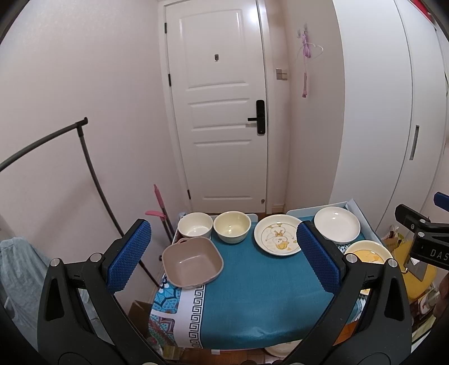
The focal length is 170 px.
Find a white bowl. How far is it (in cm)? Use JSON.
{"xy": [194, 228], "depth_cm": 59.0}
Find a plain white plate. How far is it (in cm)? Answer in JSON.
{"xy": [336, 229], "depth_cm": 50.0}
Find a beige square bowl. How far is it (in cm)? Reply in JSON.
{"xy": [192, 262], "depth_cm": 48.0}
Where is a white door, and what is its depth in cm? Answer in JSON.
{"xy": [219, 112], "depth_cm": 132.0}
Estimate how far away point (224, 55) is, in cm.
108.8
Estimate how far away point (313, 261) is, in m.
0.080
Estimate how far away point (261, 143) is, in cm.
141.5
